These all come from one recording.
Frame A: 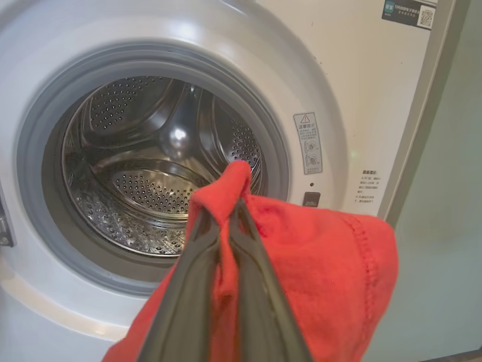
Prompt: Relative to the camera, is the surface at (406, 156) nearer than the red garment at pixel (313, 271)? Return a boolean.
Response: false

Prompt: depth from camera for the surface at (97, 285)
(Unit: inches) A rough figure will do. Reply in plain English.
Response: Around 14 inches.

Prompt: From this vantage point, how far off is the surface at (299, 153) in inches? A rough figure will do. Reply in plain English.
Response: It's 12 inches away.

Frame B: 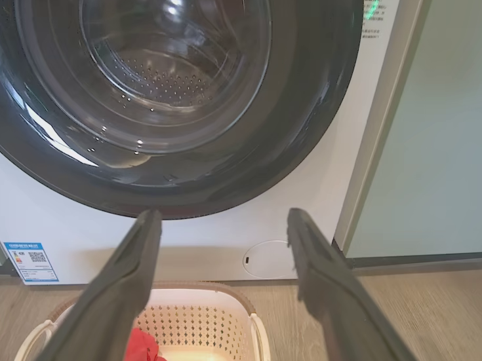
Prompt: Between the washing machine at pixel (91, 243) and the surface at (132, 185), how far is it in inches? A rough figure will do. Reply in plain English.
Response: About 7 inches.

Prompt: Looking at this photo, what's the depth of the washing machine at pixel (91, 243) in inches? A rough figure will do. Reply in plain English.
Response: 22 inches, roughly.

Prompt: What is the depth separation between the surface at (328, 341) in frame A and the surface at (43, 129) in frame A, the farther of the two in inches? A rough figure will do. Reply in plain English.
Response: 7 inches, approximately.

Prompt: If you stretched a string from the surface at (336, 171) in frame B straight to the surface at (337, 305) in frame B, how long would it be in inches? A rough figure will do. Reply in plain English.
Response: That's roughly 18 inches.

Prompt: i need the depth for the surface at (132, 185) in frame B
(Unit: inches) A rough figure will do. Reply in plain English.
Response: The surface at (132, 185) in frame B sits about 18 inches away.

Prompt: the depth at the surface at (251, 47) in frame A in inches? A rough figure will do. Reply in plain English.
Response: 10 inches.

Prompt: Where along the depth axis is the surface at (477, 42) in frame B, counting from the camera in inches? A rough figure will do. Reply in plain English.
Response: Roughly 16 inches from the viewpoint.

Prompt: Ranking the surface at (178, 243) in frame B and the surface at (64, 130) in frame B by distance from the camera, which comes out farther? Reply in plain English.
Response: the surface at (178, 243) in frame B

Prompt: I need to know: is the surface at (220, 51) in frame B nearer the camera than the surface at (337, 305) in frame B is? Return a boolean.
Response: false

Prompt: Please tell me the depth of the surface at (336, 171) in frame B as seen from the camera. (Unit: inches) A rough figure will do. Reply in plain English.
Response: It's 20 inches away.

